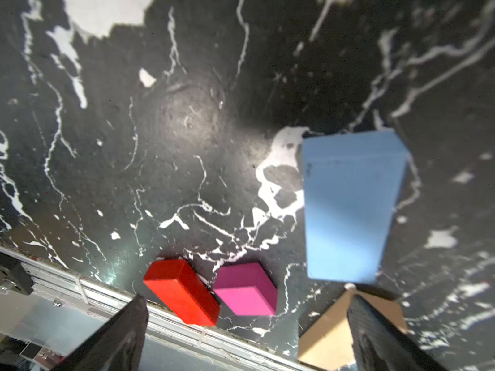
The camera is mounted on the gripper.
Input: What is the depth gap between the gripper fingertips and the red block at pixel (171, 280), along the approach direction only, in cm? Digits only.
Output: 3.0
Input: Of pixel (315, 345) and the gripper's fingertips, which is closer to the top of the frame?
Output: the gripper's fingertips
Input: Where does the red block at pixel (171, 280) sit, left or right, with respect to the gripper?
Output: left
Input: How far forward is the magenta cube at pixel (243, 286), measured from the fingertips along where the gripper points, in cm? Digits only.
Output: 1.9
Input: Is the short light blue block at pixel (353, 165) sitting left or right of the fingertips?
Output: right
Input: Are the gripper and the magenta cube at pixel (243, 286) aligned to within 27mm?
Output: yes
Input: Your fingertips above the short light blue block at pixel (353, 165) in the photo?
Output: no
